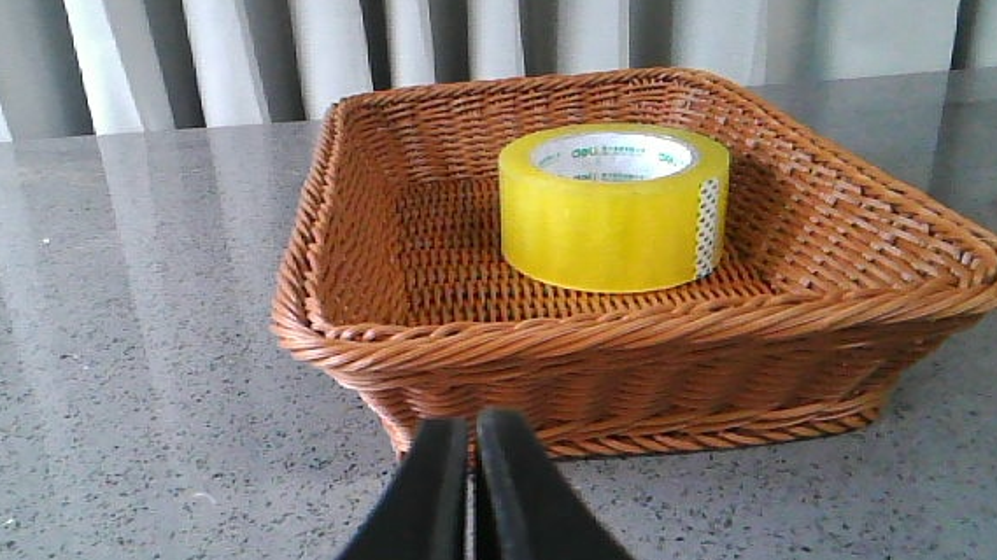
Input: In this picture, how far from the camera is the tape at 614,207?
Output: 37.9 centimeters.
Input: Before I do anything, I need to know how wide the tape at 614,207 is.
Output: 10.8 centimeters.
